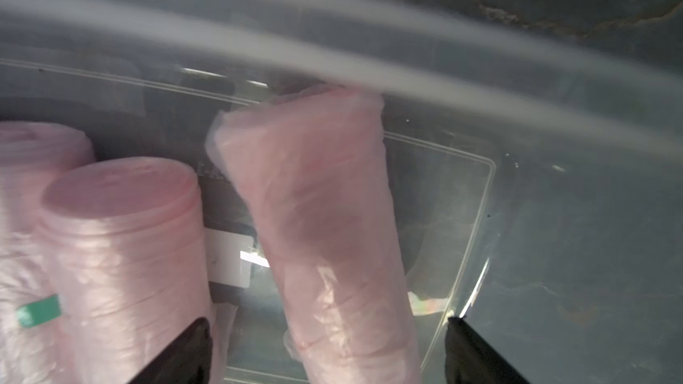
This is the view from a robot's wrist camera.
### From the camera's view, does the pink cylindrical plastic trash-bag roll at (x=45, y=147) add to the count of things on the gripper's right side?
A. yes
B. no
B. no

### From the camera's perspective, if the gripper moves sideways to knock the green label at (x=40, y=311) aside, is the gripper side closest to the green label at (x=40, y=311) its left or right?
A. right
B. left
B. left

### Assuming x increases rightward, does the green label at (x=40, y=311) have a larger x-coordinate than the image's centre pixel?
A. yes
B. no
B. no

